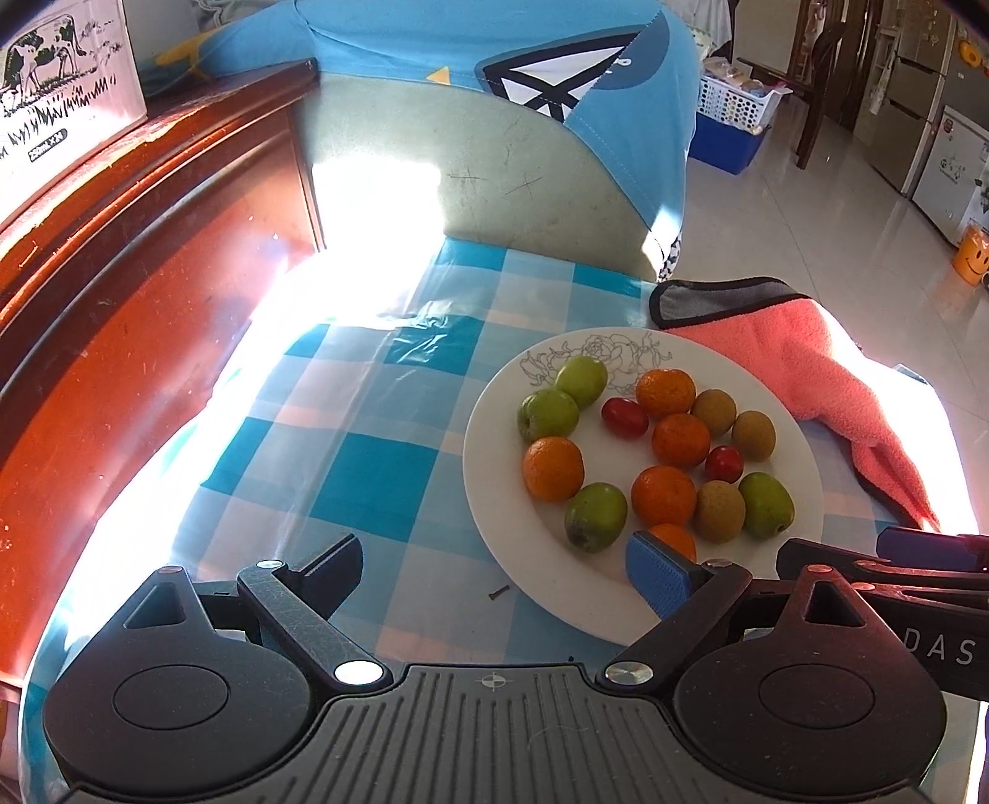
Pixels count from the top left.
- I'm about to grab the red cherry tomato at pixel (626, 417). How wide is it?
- 0.027 meters
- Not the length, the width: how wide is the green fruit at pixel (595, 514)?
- 0.027 meters
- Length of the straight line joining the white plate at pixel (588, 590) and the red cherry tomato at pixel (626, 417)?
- 0.099 meters
